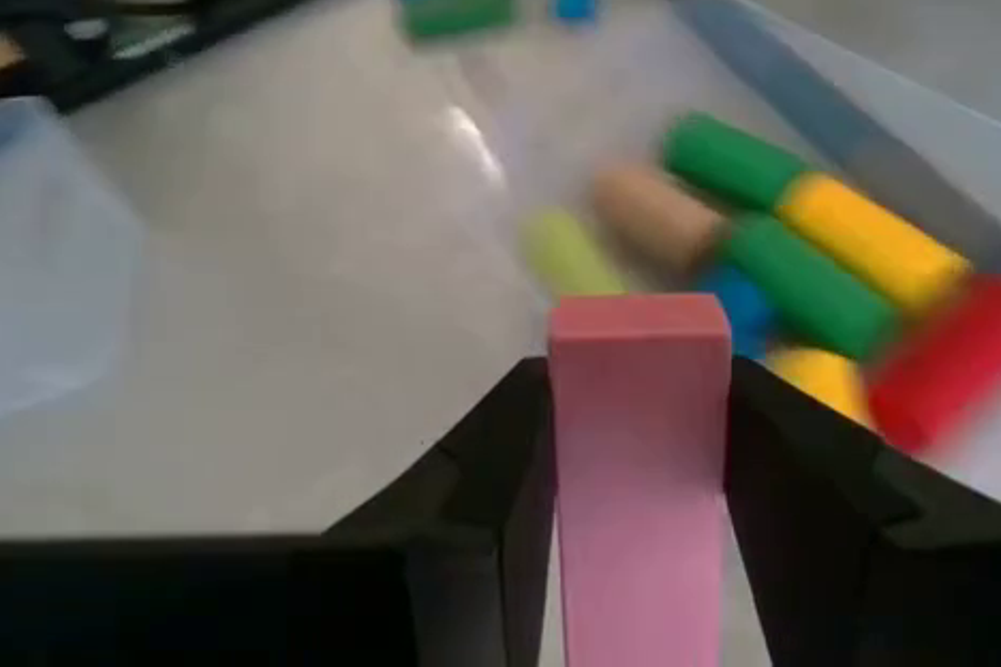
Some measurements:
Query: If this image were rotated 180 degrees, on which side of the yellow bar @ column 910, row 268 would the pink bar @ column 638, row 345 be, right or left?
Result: right
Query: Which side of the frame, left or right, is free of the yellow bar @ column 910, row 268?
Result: left
